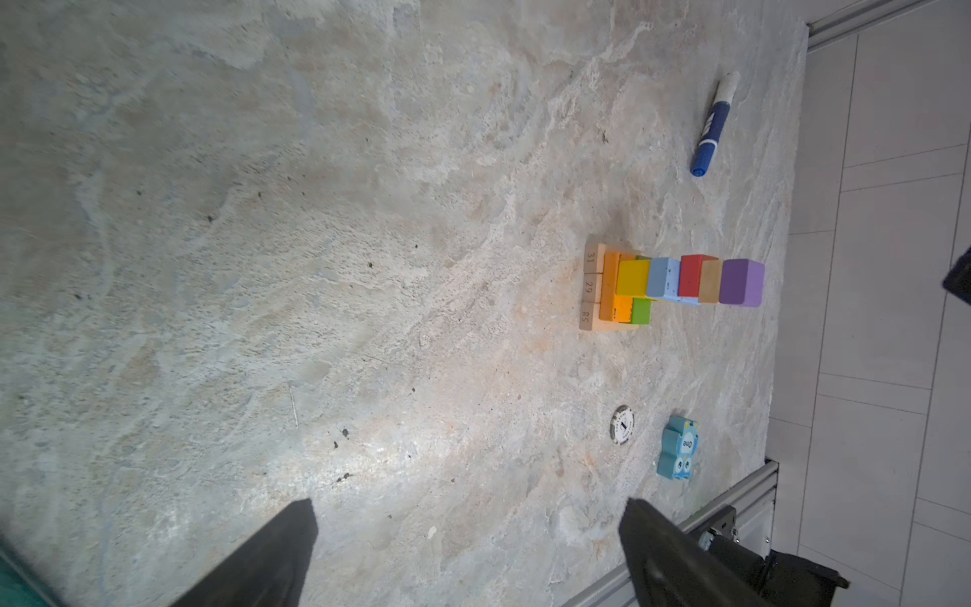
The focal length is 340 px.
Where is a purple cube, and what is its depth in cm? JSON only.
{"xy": [743, 272], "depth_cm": 23.7}
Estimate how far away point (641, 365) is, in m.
0.385
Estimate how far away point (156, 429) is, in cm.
16.4
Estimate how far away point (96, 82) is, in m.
0.144
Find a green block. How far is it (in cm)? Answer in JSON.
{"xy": [635, 321], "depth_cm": 31.9}
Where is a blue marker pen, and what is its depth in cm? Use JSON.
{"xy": [730, 83], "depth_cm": 40.5}
